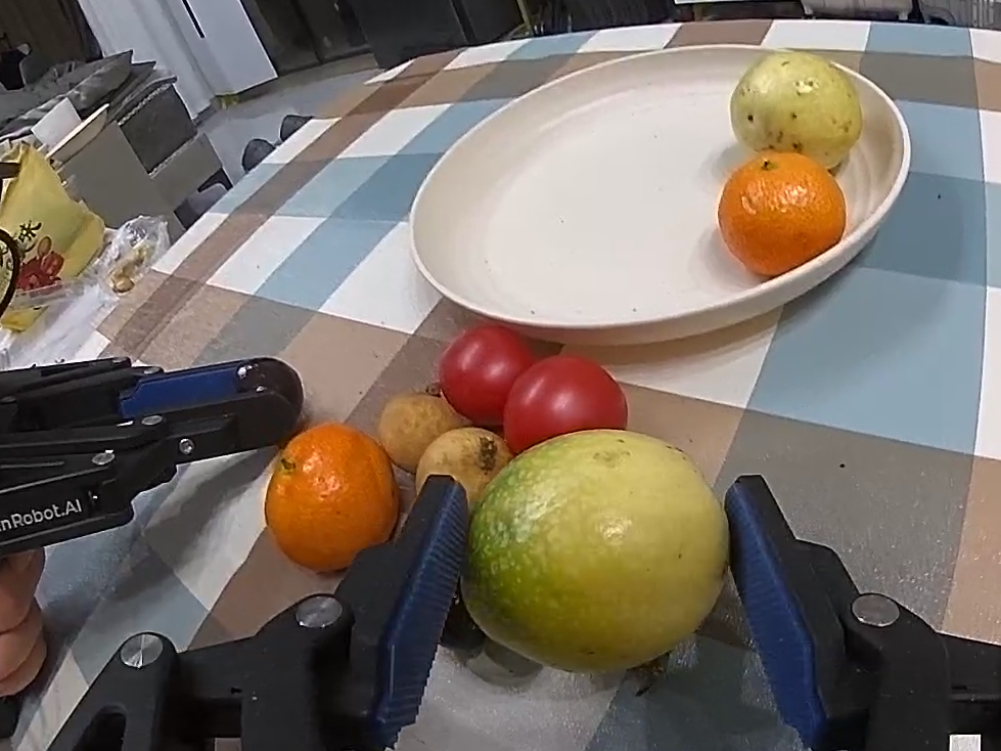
What's the depth to the cream plate (mm)?
=> From the viewpoint of this photo, the cream plate is 268 mm away.
I'm about to grab the large green fruit at (601, 537). How wide is it (mm)?
=> The breadth of the large green fruit at (601, 537) is about 46 mm.
Give me the depth of the yellow snack bag. [mm]
=> In camera coordinates, the yellow snack bag has a depth of 732 mm.
